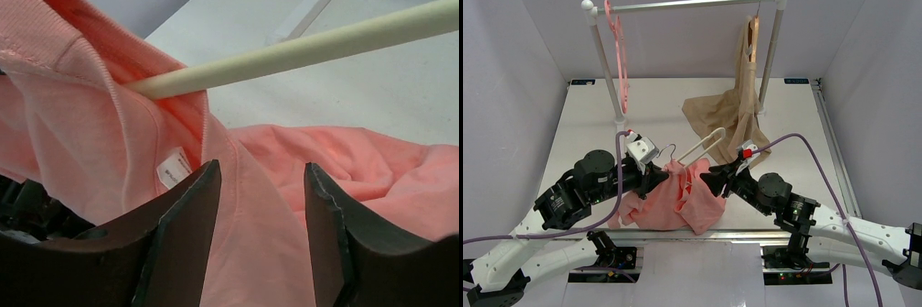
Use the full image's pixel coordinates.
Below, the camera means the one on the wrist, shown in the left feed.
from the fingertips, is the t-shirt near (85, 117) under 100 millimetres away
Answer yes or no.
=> yes
